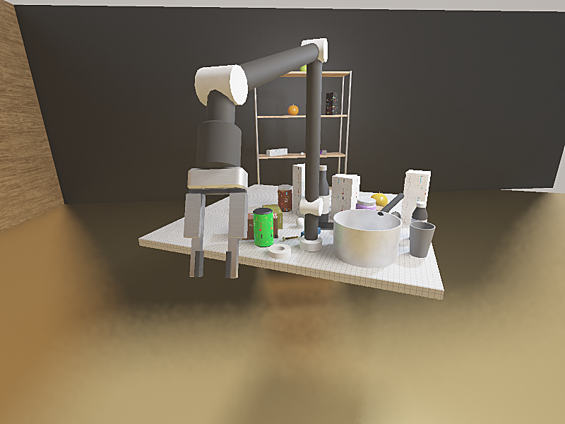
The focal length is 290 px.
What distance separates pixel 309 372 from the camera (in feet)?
4.477

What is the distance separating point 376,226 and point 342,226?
197 millimetres

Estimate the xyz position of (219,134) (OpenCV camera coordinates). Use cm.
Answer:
(-8.9, -10.9, 40.7)

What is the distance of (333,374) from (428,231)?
0.891 m

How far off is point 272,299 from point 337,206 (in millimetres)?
999

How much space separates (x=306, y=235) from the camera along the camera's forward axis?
92.8 cm

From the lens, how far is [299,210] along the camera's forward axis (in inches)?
49.63

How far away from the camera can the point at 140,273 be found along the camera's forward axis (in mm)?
2271

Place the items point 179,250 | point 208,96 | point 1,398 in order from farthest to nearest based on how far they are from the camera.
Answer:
point 1,398
point 179,250
point 208,96

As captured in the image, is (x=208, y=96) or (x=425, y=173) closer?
(x=208, y=96)

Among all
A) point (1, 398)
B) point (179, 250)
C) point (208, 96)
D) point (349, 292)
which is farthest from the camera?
point (349, 292)

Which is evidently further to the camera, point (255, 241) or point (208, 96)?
point (255, 241)

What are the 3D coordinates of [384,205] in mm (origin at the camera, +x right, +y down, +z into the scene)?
(461, -30, 1302)

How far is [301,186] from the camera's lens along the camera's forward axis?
3.980 feet

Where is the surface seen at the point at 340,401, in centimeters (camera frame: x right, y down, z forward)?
(24.4, 80.5, 122.3)

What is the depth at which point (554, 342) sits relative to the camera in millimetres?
1526

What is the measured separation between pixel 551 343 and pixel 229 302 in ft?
5.950

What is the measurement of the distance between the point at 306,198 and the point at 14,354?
176.8 cm

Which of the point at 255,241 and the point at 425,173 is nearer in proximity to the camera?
the point at 255,241

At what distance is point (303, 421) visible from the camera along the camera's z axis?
1.145 meters

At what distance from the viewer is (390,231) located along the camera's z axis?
795 mm

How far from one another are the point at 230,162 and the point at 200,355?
1.379m

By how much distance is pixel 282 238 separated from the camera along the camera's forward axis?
1018mm
